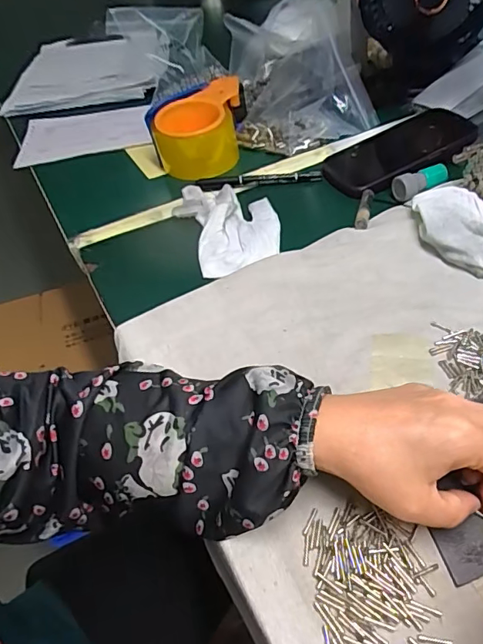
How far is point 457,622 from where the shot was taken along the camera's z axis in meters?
0.21

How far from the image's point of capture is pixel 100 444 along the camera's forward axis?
0.927 feet

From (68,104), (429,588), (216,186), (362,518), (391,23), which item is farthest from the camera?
(68,104)

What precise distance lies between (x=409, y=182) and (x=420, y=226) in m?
0.07

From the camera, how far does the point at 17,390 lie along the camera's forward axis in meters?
0.30

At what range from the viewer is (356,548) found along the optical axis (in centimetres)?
24.5

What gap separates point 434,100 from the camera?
0.61 meters

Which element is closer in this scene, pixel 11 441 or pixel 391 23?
pixel 11 441

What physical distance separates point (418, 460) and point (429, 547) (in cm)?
6.5

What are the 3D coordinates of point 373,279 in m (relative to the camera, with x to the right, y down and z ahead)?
(0.121, -0.035, 0.412)

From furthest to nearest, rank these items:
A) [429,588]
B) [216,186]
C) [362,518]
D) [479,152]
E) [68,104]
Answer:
[68,104] → [216,186] → [479,152] → [362,518] → [429,588]

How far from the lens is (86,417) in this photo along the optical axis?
11.25 inches

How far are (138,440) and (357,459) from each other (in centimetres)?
12.5

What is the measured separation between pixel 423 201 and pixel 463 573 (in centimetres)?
33.8

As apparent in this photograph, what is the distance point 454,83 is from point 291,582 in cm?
62.2

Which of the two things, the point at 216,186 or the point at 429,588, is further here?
the point at 216,186

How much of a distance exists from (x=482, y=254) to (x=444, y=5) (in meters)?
0.36

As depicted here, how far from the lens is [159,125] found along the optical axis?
0.58 m

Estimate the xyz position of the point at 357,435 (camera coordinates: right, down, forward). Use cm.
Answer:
(6.2, 6.1, 23.3)

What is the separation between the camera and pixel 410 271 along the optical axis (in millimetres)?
413

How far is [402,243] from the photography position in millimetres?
437

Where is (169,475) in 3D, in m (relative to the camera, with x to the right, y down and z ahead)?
(-0.039, 0.091, 0.270)

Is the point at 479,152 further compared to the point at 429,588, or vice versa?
the point at 479,152
